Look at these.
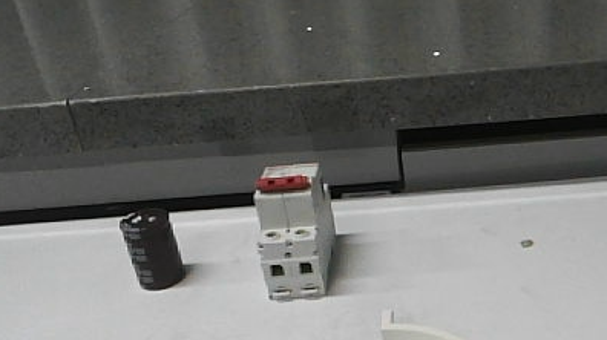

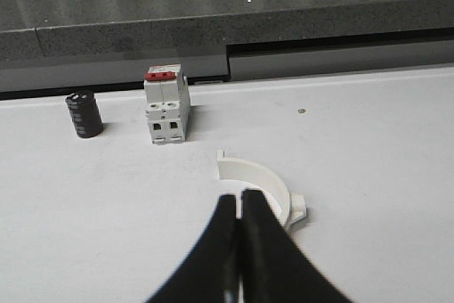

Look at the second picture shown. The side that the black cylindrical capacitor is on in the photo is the left.
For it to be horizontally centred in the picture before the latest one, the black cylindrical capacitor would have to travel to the right.
